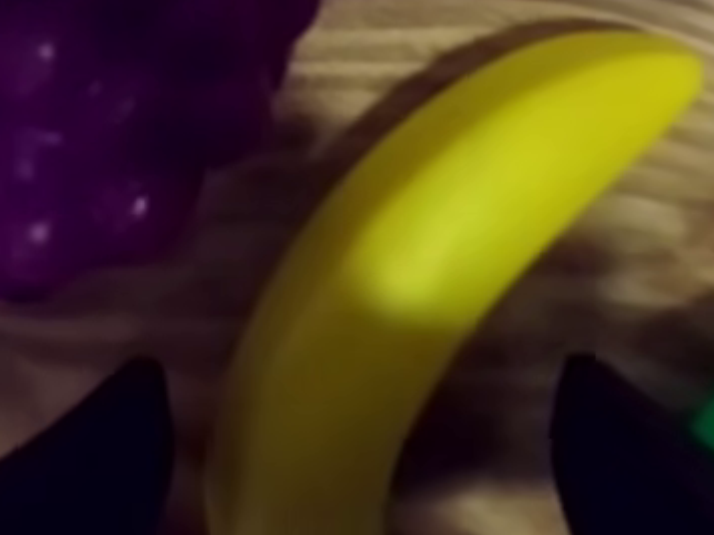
Input: What is the distance between the camera and the banana @ [444, 243]?
Output: Close to 112 mm.
Input: Which sits closer to the camera, point [249, 107] or point [456, 477], in this frame?
Output: Point [249, 107], I think.
Input: Estimate the true distance between point [161, 69] and the banana @ [444, 243].
Output: It comes to 47 mm.
